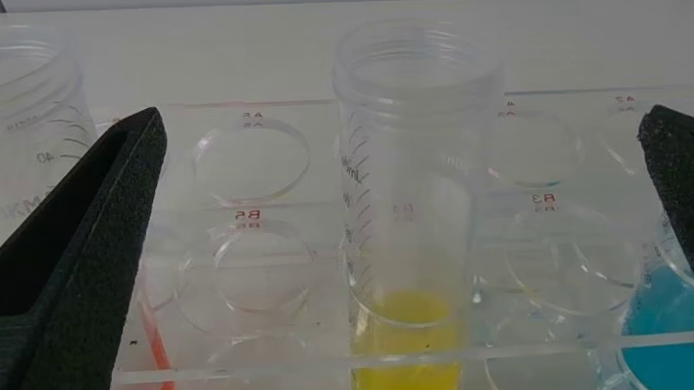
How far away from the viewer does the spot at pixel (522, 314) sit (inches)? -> 8.3
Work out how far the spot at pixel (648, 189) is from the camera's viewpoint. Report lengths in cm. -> 25.1
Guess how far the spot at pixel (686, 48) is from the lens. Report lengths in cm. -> 31.5
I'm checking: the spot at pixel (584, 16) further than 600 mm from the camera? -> No.
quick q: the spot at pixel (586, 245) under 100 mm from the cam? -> No.
